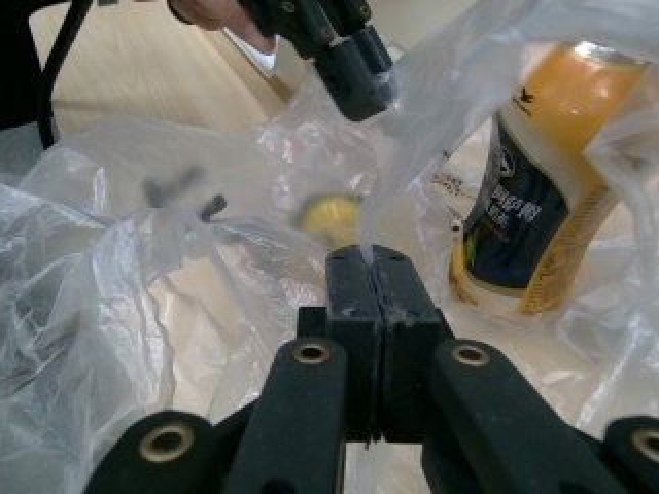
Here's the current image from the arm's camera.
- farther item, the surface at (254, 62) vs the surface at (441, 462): The surface at (254, 62)
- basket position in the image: No basket in view
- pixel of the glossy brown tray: Not found
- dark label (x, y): (511, 210)
